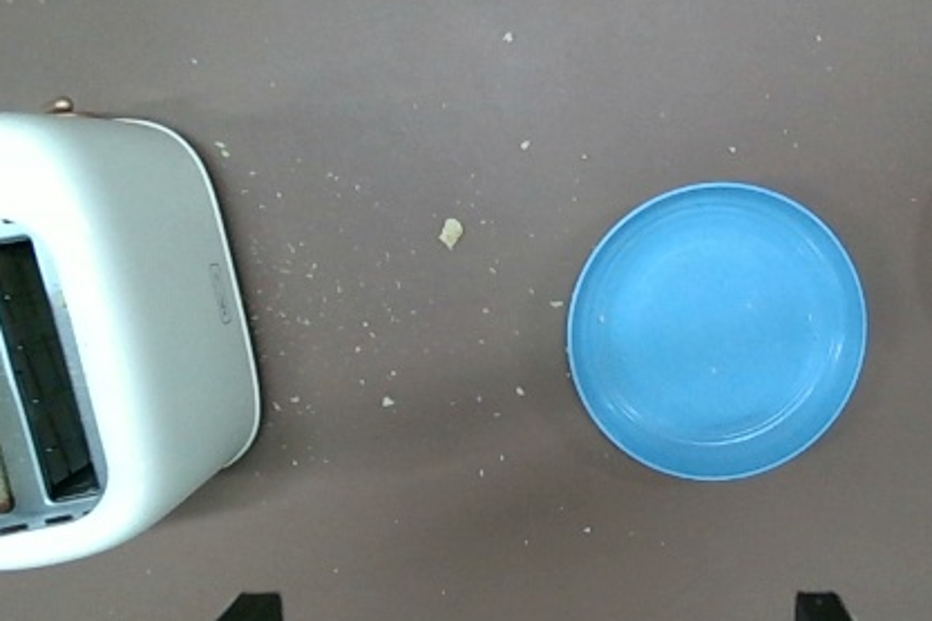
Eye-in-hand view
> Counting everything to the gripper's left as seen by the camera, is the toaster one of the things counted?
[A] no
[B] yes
[B] yes
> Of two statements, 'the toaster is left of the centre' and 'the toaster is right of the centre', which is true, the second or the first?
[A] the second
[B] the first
[B] the first
